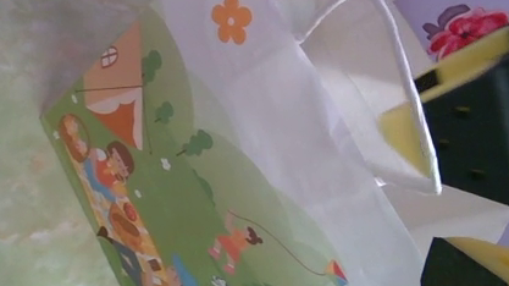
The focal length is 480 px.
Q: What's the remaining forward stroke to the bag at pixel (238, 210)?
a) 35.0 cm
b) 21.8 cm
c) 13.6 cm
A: c)
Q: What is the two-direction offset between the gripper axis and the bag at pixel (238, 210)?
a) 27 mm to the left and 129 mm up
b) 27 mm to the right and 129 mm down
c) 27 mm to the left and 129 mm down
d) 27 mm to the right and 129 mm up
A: b)
